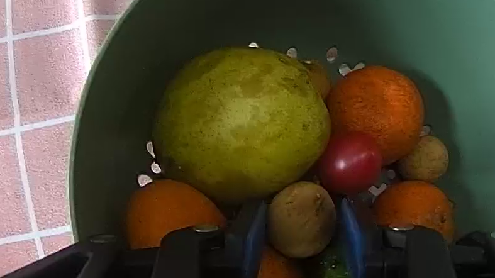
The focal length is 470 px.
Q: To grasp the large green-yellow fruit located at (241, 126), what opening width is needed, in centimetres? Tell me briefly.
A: Around 6.4 centimetres, I'd say.
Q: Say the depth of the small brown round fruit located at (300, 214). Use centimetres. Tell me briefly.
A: Depth: 16.0 centimetres.
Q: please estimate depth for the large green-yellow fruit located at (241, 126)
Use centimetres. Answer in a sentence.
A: It's roughly 15.8 centimetres from the lens.
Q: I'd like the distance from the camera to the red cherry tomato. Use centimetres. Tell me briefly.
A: 18.3 centimetres, roughly.
